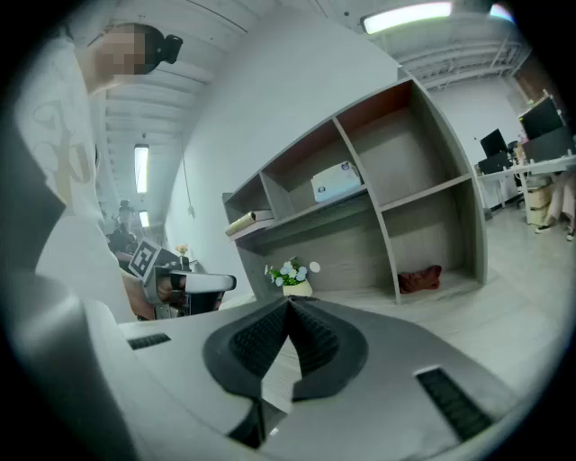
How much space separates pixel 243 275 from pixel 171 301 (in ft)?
2.741

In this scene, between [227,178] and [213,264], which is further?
[213,264]

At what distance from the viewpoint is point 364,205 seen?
1.334ft

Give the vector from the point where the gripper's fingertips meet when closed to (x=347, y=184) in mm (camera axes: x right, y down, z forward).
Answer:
(167, -175, 237)

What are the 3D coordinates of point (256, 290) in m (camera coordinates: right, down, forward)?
(-0.172, 0.323, 0.665)

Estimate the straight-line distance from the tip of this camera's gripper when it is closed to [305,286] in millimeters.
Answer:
486

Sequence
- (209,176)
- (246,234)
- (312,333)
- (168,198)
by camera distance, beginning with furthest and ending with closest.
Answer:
(168,198) > (209,176) > (246,234) > (312,333)

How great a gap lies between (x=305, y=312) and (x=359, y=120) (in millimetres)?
509

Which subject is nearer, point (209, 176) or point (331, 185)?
point (331, 185)

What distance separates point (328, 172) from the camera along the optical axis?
379mm

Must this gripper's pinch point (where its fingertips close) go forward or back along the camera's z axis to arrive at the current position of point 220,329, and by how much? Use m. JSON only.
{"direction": "back", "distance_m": 0.056}

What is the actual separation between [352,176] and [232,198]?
1.791ft

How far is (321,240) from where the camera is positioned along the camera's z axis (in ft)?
1.752

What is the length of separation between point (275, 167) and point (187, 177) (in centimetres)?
154.2

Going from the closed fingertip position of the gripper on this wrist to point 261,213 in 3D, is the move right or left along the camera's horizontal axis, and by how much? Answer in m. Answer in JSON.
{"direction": "left", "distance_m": 0.104}

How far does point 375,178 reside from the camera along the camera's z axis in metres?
0.382

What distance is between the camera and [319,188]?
1.256 feet

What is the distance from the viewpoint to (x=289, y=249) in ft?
2.088

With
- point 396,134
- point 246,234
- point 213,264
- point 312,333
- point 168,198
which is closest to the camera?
point 312,333

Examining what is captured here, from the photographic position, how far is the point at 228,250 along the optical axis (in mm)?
1024

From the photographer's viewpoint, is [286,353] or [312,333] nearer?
[312,333]

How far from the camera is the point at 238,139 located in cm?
73.5

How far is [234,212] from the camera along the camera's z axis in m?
0.704

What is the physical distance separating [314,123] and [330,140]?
12.8cm

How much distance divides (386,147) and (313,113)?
1.039ft

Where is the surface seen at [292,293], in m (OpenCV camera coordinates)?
(0.013, 0.271, 0.540)

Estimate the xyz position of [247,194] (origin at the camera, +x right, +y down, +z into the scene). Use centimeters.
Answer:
(-21.1, -17.5, 65.7)
